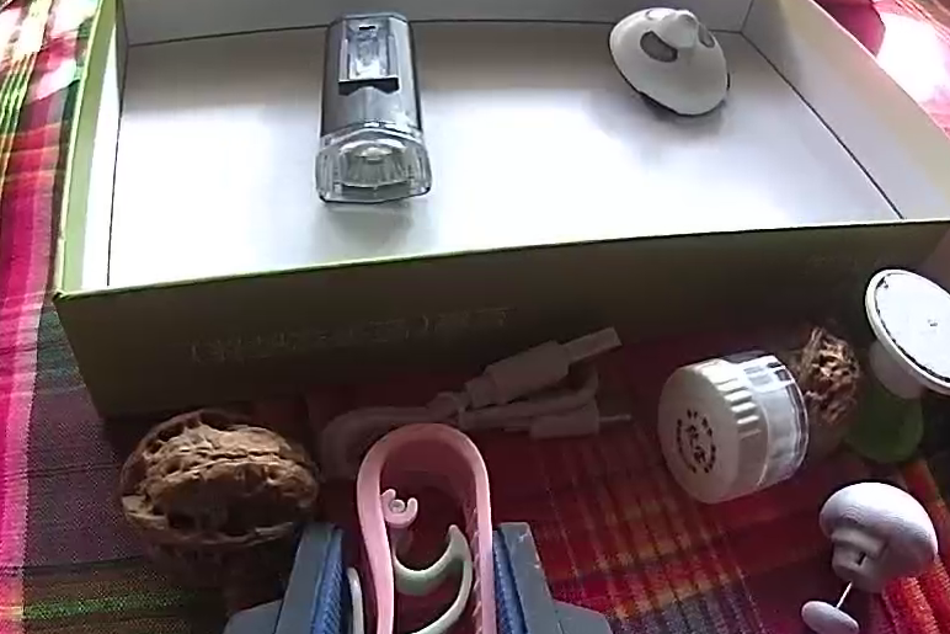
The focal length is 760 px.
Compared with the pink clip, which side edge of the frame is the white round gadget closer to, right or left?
right
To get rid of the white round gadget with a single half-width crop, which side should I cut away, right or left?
right
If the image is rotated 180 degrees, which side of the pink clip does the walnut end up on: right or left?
right
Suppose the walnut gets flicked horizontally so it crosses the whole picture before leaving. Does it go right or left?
right
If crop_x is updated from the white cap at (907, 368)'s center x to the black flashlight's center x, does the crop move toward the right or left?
left
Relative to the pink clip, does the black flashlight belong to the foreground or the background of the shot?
the background
